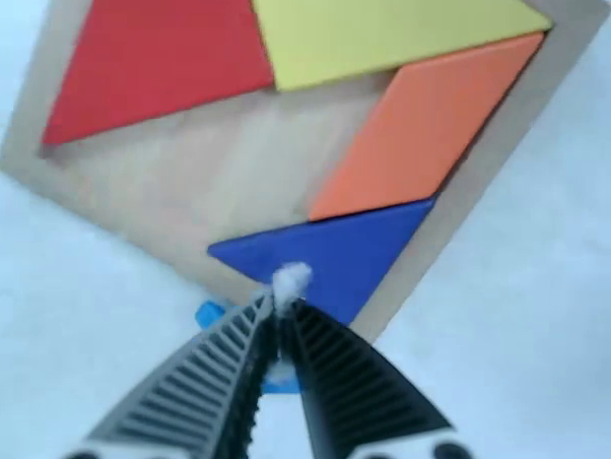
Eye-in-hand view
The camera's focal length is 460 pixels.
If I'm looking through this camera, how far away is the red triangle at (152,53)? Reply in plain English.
It's 12.2 centimeters away.

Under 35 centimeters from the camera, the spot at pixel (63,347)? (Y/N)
Y

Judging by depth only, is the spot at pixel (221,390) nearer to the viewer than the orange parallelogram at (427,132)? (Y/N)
Y

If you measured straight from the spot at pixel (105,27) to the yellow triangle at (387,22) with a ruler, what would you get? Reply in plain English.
They're about 7.4 centimeters apart.

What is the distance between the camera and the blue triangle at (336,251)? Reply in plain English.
13.4 centimeters or so.

